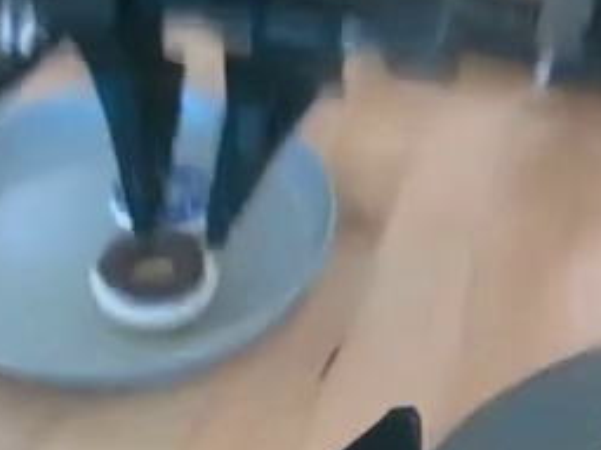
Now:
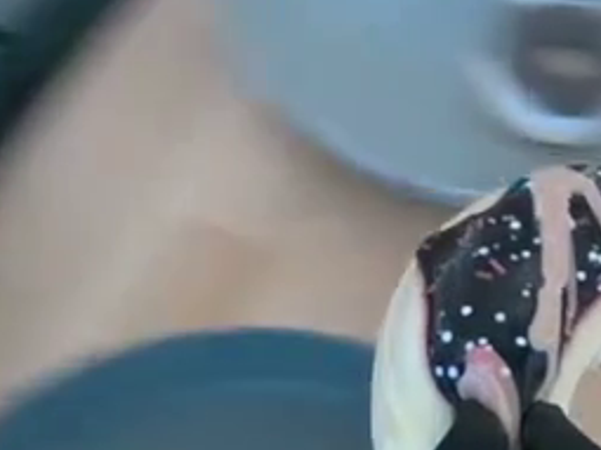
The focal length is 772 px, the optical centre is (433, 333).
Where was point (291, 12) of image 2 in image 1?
out of view
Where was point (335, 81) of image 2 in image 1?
out of view
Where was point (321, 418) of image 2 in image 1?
out of view
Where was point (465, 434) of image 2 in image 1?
on the gripper
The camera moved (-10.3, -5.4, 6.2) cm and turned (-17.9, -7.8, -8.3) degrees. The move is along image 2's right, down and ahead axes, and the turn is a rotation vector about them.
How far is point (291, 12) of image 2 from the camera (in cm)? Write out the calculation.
Same point in image 1: out of view, so can't triangulate
Depth by eye: about 26.0 cm
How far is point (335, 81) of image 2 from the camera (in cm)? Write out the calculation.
Same point in image 1: out of view, so can't triangulate
Depth by eye: about 25.3 cm
